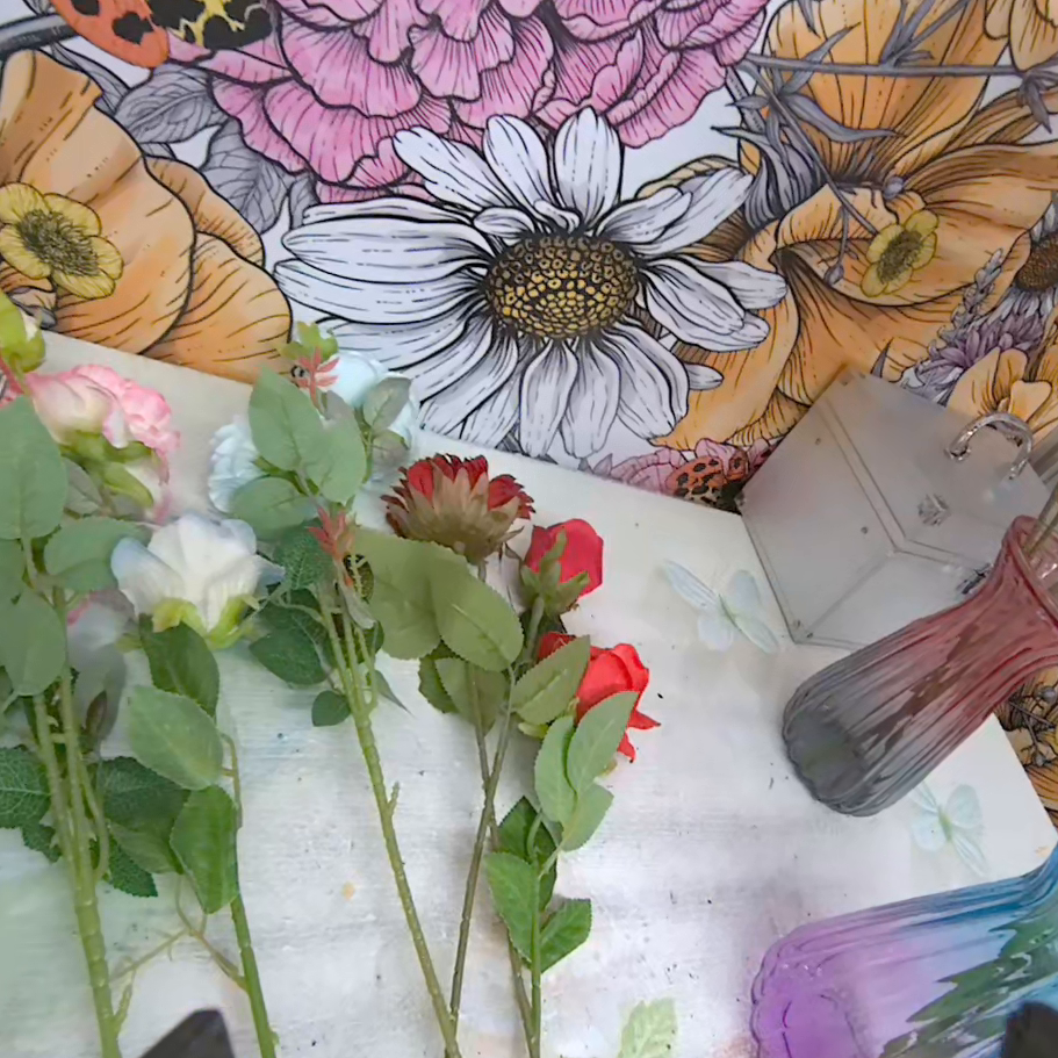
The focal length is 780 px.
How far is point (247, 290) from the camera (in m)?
0.474
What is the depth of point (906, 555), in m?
0.600
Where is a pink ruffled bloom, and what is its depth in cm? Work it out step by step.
Location: (548, 29)
Opposite edges: (206, 69), (727, 69)
Size in pixels = 727 - 206 = 521 px
Physical size ≈ 27.3 cm
Distance = focal length × physical size / size in pixels = 780 × 27.3 / 521 = 40.9 cm
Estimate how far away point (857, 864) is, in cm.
55.9
